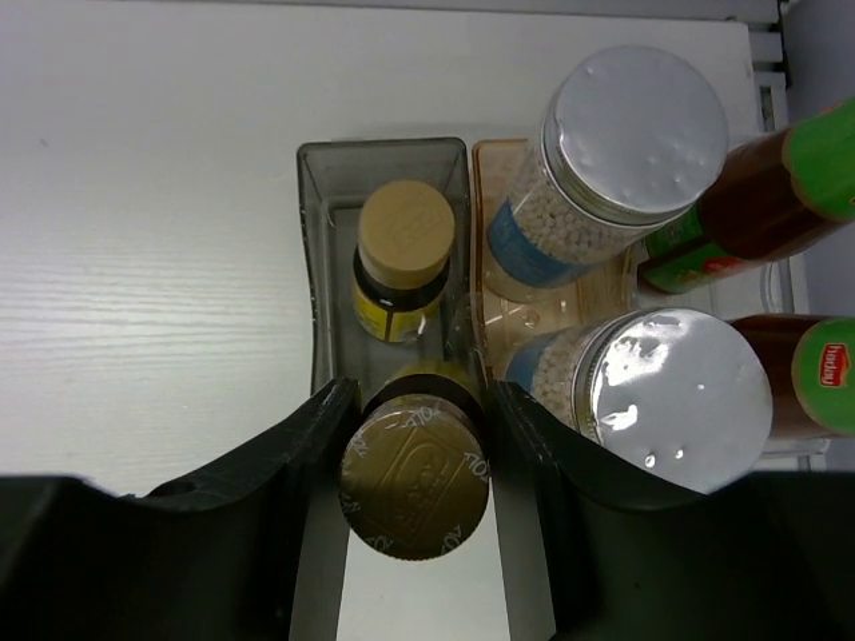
Estimate how far from the lens the small brown bottle at (416,485) is. [mm] Use a full sentence.

The small brown bottle at (416,485) is at a depth of 96 mm.

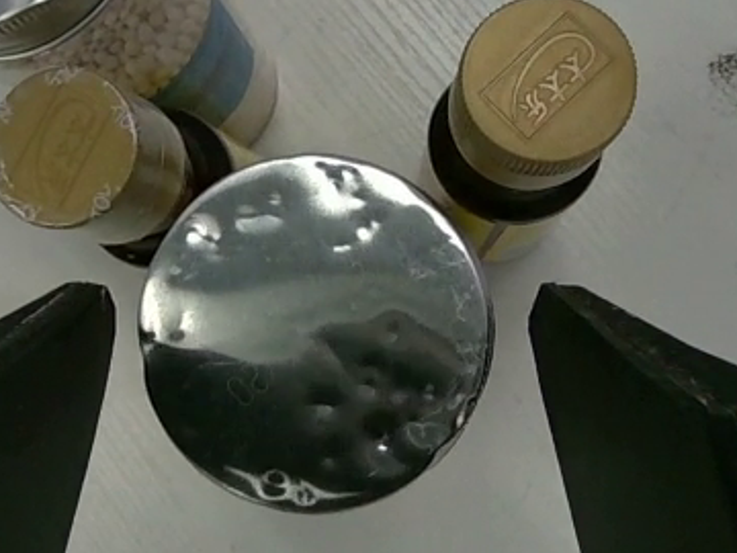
Estimate how far from the lens the bottle caps at (547,84) is. [mm] Use a full sentence.

The bottle caps at (547,84) is at a depth of 125 mm.

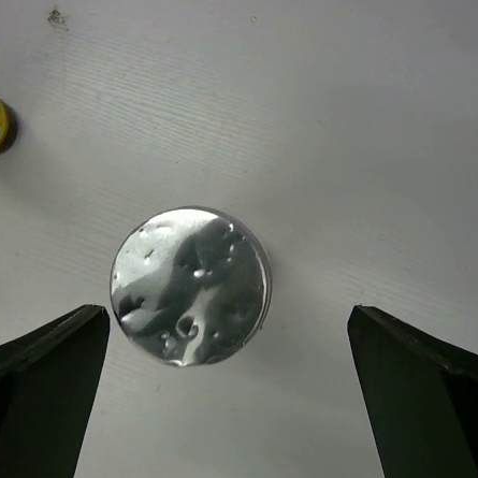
Estimate how far from the lens the silver-lidded jar at (190,286) is. [mm] Use a full sentence.

The silver-lidded jar at (190,286) is at a depth of 148 mm.

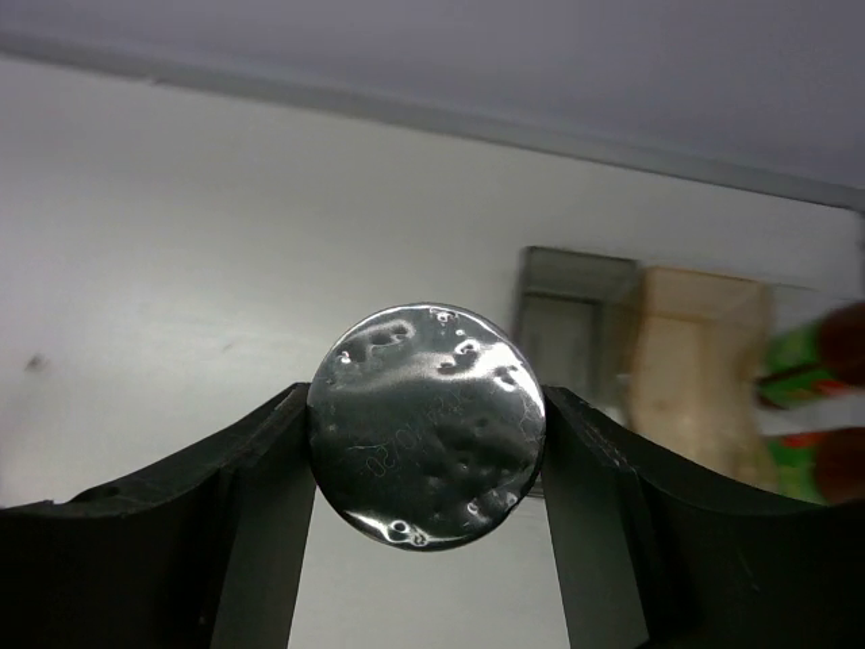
Estimate how far from the lens the compartment tray at (689,365) is. [mm] Use a full sentence.

The compartment tray at (689,365) is at a depth of 395 mm.

